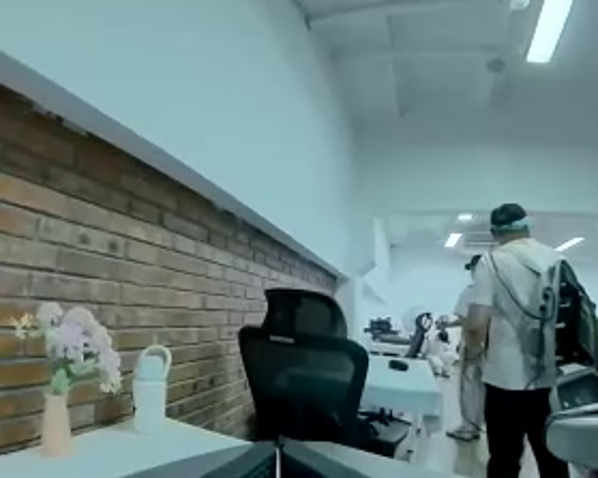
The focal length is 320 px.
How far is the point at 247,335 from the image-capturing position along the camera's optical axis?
1108mm

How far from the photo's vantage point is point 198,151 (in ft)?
2.755

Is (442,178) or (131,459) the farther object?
(442,178)

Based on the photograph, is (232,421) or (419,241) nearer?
(232,421)

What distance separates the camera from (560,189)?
2.591 meters

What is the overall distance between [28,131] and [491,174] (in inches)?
128.99

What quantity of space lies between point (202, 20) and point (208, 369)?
112.6 cm

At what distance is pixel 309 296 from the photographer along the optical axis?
101.3cm

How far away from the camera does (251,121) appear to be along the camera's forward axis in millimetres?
1144

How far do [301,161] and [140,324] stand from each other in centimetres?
115.2

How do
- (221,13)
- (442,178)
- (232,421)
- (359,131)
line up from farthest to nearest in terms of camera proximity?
(359,131), (442,178), (232,421), (221,13)

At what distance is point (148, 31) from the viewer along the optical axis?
2.137 ft

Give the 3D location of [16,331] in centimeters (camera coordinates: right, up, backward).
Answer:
(-52.7, -15.7, -46.0)

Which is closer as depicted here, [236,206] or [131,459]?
[131,459]

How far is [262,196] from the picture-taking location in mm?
1210

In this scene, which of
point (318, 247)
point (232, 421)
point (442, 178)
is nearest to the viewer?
point (232, 421)

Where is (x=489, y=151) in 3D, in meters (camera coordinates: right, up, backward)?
(1.794, 0.862, -2.860)

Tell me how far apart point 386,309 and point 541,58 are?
3.366 meters

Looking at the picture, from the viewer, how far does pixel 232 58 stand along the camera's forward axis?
40.03 inches

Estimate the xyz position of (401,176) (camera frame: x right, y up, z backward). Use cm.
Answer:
(98.2, 60.5, -307.0)

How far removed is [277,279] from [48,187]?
1.247 m

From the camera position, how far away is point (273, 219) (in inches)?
51.12

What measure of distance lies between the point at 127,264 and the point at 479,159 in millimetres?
3113
